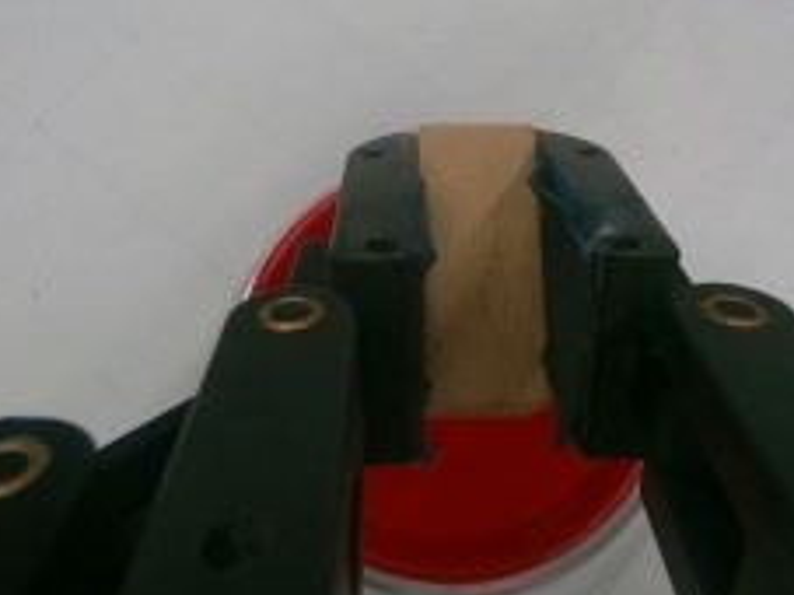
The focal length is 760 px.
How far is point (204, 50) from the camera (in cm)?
17.6
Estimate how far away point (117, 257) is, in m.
0.16
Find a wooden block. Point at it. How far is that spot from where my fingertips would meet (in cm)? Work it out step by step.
Where the fingertips would meet: pixel (467, 216), depth ≈ 10.8 cm
Wooden block: pixel (487, 250), depth ≈ 10.0 cm
Forward = object depth − fingertip depth = 10.0 − 10.8 = -0.8 cm
Right of the fingertips ≈ 0.2 cm
Down from the fingertips ≈ 0.5 cm
Total distance = √(forward² + right² + down²) = √((-0.8)² + 0.2² + 0.5²) = 1.0 cm
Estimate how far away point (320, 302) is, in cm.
7.9
